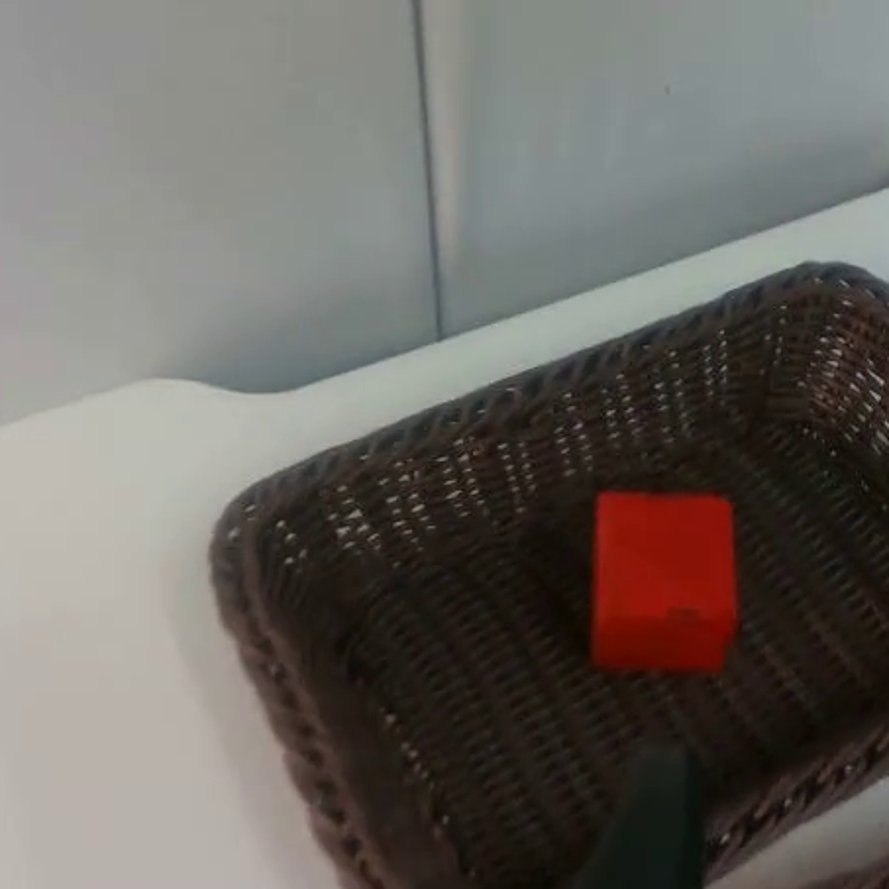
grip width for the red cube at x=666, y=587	4.8 centimetres
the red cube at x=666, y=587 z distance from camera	41.5 centimetres
